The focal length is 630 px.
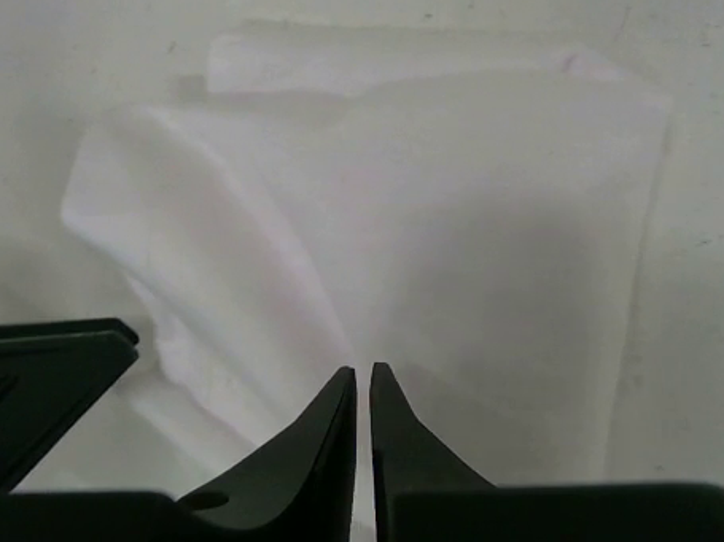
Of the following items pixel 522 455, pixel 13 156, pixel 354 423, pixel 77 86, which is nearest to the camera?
pixel 354 423

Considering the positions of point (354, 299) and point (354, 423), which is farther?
point (354, 299)

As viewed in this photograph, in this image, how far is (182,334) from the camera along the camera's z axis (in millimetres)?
215

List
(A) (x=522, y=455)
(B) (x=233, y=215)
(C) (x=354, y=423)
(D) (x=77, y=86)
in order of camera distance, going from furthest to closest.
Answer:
(D) (x=77, y=86), (B) (x=233, y=215), (A) (x=522, y=455), (C) (x=354, y=423)

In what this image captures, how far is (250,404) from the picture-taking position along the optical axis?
0.666 feet

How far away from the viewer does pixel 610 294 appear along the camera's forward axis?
0.156 meters

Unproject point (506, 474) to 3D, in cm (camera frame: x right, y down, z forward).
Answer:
(4.1, 5.7, 17.1)

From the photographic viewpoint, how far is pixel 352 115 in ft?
0.599

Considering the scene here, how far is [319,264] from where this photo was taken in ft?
0.611

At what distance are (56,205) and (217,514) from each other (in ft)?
0.923

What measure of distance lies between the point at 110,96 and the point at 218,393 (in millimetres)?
148

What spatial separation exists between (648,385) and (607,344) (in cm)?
1.4

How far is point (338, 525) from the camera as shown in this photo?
97 millimetres

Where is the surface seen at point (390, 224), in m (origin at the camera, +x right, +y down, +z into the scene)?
(0.008, -0.013, 0.176)

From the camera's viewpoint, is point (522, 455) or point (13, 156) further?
point (13, 156)

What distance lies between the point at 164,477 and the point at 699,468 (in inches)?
8.33

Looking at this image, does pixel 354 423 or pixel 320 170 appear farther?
pixel 320 170

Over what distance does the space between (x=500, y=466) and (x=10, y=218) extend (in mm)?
291

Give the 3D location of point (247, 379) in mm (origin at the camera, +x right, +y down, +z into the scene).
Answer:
(-35, 33, 193)

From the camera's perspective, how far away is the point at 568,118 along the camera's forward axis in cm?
15.9

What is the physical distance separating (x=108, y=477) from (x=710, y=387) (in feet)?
0.859

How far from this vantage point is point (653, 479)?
15.3 cm

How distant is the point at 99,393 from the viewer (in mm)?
207
